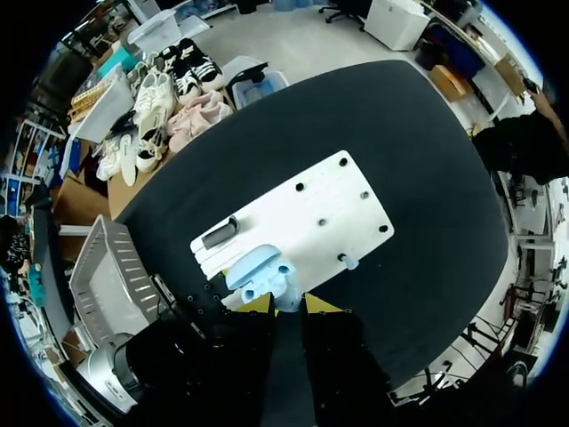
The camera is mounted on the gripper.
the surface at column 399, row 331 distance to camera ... 26.9 centimeters
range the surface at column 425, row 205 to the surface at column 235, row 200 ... 33.5 centimeters
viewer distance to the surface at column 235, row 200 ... 28.8 centimeters
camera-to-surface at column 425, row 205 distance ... 27.6 centimeters
